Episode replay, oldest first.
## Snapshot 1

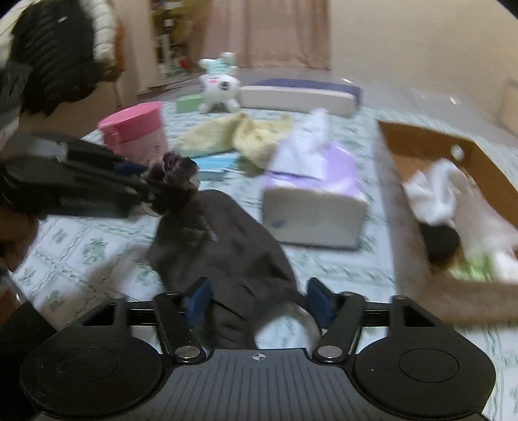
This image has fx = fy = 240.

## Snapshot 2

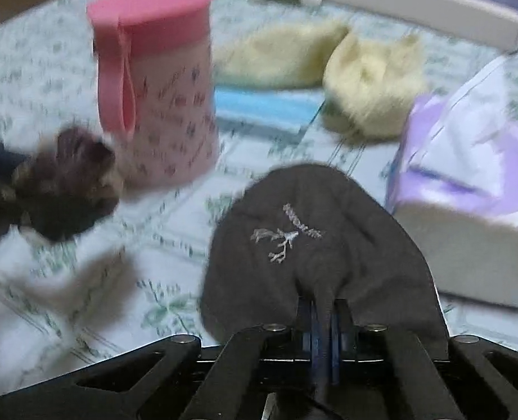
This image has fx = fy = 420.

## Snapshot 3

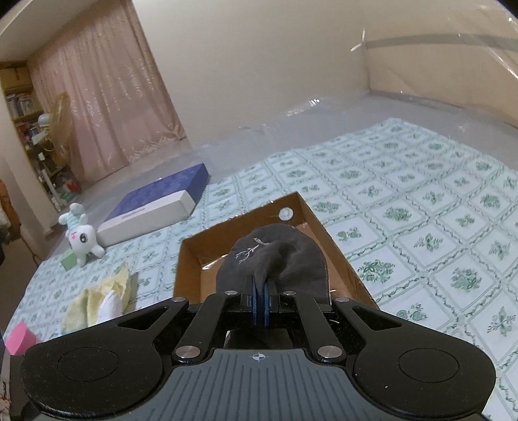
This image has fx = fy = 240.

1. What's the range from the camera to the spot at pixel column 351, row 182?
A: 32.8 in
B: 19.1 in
B: 19.1 in
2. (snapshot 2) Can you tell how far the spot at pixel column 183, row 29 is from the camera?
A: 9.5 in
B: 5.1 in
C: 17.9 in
A: 9.5 in
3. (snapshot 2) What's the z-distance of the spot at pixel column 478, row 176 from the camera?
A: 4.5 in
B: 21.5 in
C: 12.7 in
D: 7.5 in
D: 7.5 in
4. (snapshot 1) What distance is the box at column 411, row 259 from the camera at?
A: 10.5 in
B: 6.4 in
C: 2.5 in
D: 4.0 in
B: 6.4 in
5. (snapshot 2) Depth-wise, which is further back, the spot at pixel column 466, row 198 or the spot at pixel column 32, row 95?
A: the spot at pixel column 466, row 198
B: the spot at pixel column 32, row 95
B: the spot at pixel column 32, row 95
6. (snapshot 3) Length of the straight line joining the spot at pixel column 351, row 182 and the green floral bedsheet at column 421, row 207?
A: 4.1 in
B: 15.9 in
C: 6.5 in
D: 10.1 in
C: 6.5 in
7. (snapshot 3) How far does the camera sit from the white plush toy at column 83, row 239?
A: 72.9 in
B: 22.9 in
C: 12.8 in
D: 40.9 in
B: 22.9 in
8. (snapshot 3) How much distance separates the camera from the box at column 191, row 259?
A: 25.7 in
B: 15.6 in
B: 15.6 in
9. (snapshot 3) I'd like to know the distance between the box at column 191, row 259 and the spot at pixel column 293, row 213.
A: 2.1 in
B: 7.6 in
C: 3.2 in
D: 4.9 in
B: 7.6 in
